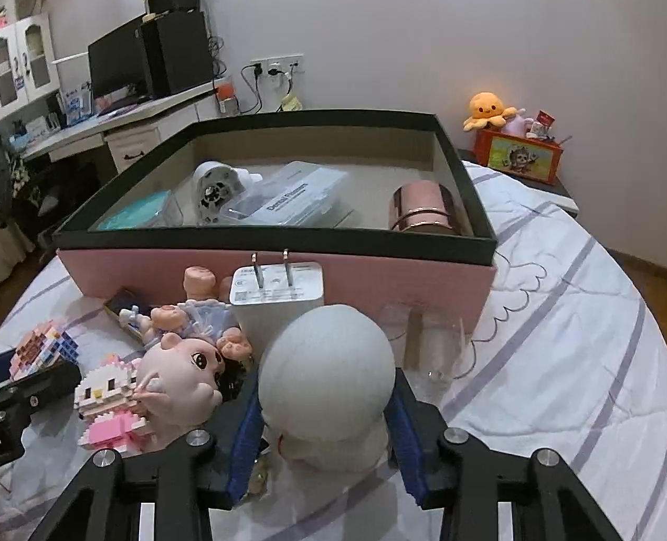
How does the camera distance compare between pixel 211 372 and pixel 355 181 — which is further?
pixel 355 181

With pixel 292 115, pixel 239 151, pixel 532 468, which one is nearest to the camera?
pixel 532 468

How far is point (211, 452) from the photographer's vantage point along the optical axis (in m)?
0.07

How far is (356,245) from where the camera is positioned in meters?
0.14

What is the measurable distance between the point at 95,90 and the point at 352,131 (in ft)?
6.06

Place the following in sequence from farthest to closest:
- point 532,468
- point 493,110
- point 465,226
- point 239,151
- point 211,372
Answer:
point 493,110
point 239,151
point 465,226
point 211,372
point 532,468

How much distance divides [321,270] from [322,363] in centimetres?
5.4

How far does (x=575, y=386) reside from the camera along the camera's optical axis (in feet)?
0.42

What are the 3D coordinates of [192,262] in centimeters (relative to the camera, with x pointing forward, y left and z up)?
(15.7, 7.2, 0.5)

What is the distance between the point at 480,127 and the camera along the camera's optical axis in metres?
1.01

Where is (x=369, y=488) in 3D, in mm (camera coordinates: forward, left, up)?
(106, -15, -86)

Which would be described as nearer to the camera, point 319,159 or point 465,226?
point 465,226

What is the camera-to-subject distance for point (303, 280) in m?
0.14

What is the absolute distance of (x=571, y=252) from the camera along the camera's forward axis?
8.21 inches

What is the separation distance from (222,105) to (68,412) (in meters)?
1.43

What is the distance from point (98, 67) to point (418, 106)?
1654 mm

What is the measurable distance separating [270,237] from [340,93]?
1.33m

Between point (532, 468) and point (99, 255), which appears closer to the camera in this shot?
point (532, 468)

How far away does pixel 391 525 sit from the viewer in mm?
93

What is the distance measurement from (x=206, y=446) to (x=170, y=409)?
0.191 ft

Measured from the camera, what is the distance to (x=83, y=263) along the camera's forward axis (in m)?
0.18

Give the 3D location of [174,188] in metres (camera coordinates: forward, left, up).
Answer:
(0.312, 0.170, 0.092)

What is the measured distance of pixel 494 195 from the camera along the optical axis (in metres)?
0.27
